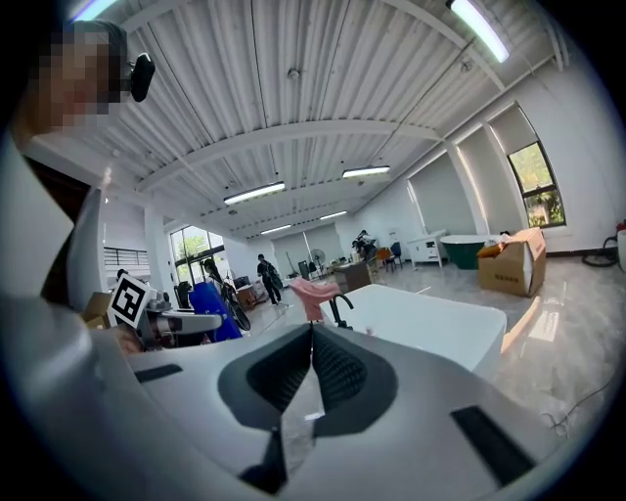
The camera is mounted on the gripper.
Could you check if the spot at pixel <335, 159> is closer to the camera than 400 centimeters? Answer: Yes
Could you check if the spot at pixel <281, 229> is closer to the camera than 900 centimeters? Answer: Yes
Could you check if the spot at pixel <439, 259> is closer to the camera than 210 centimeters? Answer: No
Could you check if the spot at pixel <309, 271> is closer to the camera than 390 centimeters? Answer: No
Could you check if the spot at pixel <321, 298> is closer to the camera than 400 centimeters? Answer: Yes
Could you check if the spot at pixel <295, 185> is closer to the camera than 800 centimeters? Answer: Yes
